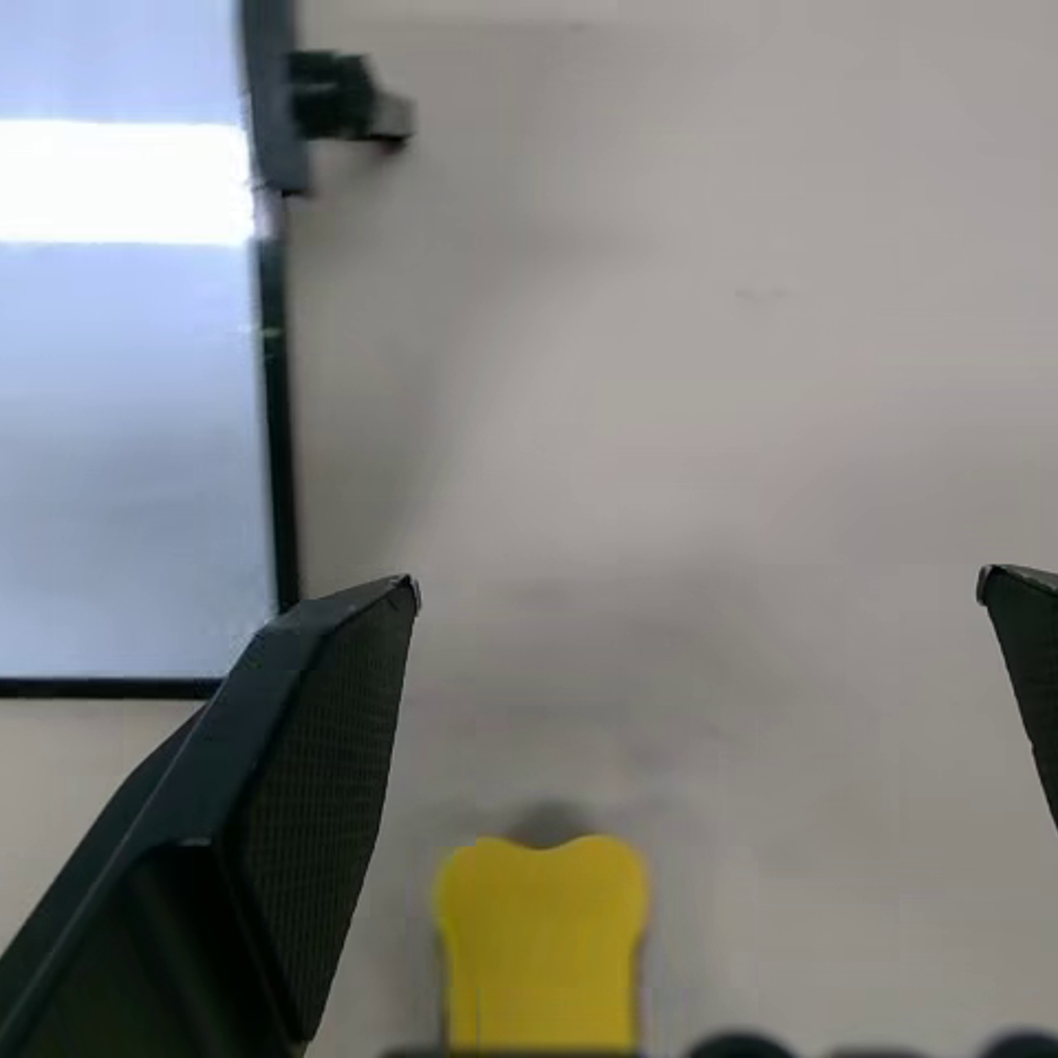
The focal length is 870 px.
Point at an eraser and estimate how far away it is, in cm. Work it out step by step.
Location: (543, 935)
Endpoints: (437, 945), (642, 945)
Size in pixels = 642 − 437 = 205 px
Actual size ≈ 3.5 cm
Depth = focal length × actual size / size in pixels = 870 × 3.5 / 205 = 14.9 cm
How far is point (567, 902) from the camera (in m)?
0.15
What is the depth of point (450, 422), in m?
0.17
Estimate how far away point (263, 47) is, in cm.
13.5
